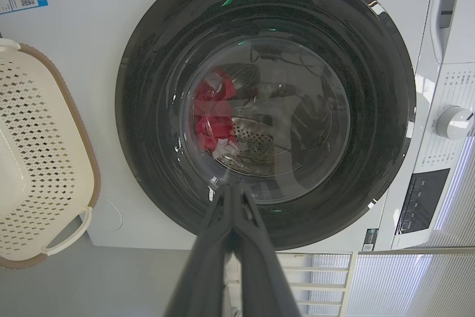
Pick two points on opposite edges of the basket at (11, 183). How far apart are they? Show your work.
Physical size ~ 29.1 cm
Edge pixels: (11, 40), (11, 268)
Size in pixels = 268 - 40 = 228 px
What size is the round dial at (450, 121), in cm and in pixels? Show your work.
Physical size ~ 5.3 cm
Edge pixels: (438, 117), (471, 128)
Size in pixels = sqrt((471 - 438)**2 + (128 - 117)**2) = 35 px
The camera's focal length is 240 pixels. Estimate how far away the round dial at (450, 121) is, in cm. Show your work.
Depth = focal length * physical size / size in pixels = 240 * 5.3 / 35 = 36.3 cm
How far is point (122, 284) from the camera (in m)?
0.733
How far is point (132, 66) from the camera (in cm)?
34.3
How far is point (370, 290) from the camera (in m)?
1.479
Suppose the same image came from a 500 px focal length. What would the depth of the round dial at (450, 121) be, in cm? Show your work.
Depth = focal length * physical size / size in pixels = 500 * 5.3 / 35 = 75.7 cm
